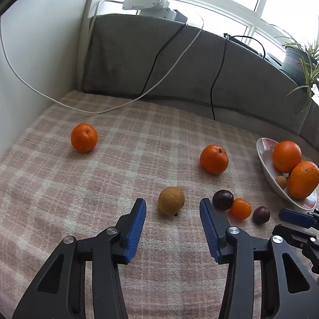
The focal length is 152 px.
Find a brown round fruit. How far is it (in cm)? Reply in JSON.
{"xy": [171, 200], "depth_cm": 14.1}
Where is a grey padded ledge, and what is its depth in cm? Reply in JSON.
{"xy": [192, 71], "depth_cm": 29.1}
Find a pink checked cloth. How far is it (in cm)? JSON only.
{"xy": [127, 151], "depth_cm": 19.3}
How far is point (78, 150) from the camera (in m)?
0.163
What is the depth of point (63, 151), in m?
0.161
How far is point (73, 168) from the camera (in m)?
0.150
